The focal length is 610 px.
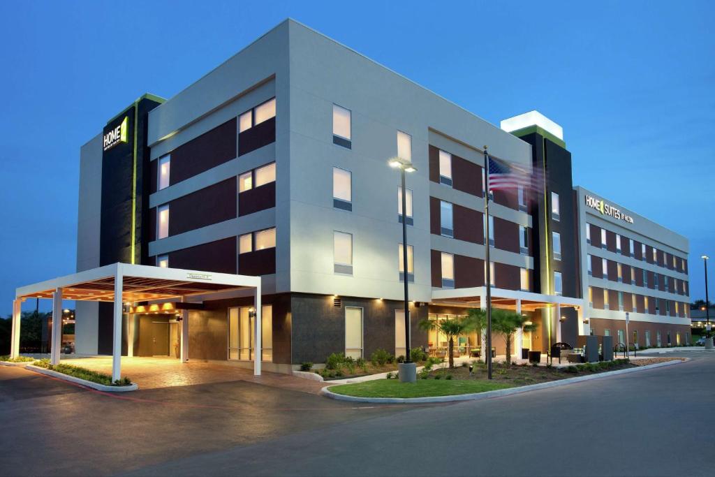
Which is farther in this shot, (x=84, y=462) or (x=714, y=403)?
(x=714, y=403)

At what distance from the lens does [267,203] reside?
31391 millimetres

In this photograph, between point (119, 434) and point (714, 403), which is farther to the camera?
point (714, 403)

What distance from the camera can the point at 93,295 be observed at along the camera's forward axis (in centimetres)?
3566

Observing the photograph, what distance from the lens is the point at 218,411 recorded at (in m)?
17.8

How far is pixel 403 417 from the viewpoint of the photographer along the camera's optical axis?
16141 mm

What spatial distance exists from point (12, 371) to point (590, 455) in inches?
1078

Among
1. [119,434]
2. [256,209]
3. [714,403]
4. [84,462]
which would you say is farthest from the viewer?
[256,209]

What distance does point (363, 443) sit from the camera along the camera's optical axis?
40.5 ft

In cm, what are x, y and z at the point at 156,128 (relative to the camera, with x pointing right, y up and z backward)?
(-1334, 728, -4072)

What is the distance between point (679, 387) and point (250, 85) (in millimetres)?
24491

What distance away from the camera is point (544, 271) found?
50.1 m

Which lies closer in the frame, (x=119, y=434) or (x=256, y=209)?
(x=119, y=434)

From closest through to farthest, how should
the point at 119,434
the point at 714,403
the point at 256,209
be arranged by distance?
the point at 119,434, the point at 714,403, the point at 256,209

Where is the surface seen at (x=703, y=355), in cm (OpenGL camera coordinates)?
(2864, -965, -5072)

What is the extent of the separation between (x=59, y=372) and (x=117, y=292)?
6.69 meters

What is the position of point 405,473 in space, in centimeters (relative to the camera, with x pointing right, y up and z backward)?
(76, -374, -978)

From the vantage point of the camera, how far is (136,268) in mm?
23797

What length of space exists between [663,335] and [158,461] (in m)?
80.6

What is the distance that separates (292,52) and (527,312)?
30.8m

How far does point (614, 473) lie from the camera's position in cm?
946

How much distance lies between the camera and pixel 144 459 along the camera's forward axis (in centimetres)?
1158

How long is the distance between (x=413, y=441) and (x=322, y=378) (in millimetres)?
15051
